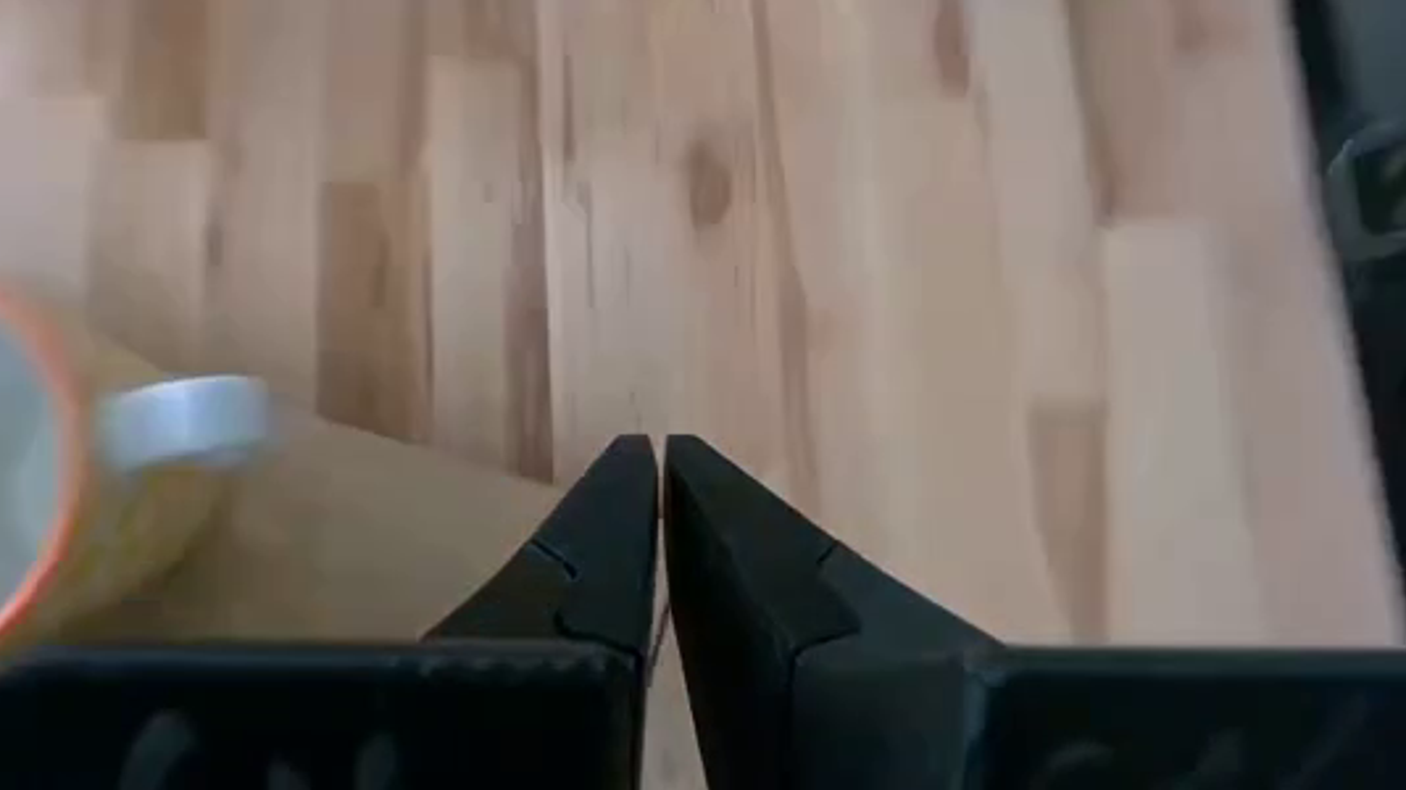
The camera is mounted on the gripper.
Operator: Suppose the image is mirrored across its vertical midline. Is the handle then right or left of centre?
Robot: right
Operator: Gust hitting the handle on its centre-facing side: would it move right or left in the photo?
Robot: left
